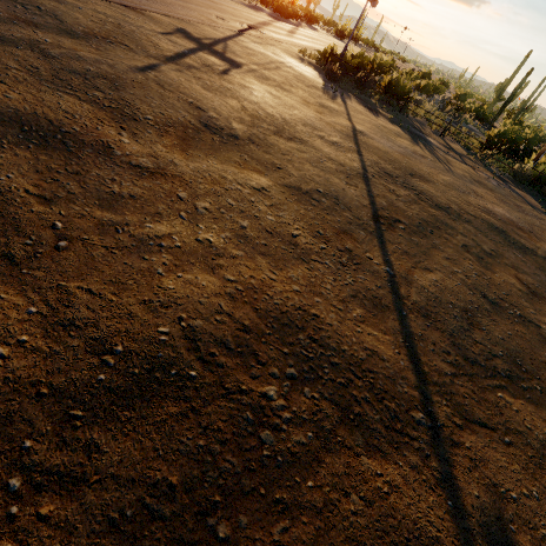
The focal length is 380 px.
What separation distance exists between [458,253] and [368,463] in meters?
5.63

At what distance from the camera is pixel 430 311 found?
17.7 ft

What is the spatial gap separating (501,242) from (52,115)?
31.5ft

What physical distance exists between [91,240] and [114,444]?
78.0 inches

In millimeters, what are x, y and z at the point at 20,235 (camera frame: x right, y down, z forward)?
(-2218, -327, 3235)

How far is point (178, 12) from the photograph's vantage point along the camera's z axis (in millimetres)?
14327

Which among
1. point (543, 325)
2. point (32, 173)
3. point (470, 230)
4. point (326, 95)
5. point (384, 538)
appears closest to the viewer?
point (384, 538)

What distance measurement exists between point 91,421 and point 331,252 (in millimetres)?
3861

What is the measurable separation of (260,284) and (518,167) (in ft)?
64.3

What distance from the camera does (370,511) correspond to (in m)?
2.81

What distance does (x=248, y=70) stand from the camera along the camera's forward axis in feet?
39.5

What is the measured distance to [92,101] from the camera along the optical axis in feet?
18.5

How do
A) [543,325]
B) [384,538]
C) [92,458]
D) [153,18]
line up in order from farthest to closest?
[153,18], [543,325], [384,538], [92,458]

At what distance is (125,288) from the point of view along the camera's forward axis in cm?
332

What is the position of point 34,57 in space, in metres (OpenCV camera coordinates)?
(-3.80, -3.44, 5.81)

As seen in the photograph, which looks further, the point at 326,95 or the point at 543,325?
the point at 326,95

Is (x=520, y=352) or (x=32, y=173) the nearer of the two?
(x=32, y=173)

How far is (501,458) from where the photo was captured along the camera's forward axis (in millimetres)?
3780

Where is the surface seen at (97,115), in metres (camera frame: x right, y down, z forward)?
(-2.57, -2.29, 5.36)

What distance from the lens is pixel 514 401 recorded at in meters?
4.60

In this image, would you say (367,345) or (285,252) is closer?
(367,345)

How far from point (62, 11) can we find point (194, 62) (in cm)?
311

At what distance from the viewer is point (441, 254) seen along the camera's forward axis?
7148 mm
